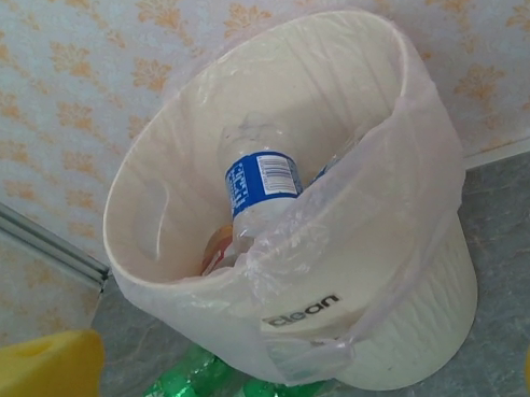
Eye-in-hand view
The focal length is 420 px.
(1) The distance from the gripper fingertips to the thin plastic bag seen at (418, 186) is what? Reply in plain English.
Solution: The gap from the gripper tips to the thin plastic bag seen at (418, 186) is around 13.0cm.
